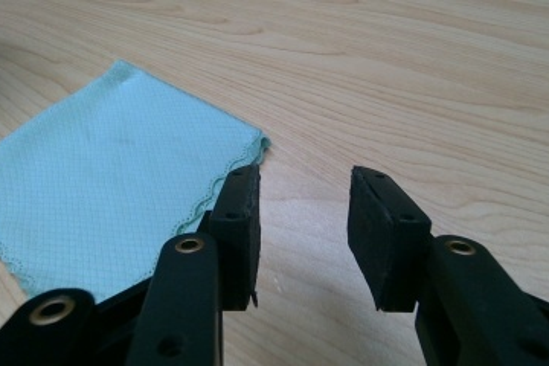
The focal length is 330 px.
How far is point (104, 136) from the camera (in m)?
0.195
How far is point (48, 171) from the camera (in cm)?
18.4
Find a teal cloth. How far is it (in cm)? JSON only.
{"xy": [98, 182], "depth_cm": 17.5}
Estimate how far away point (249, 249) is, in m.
0.073
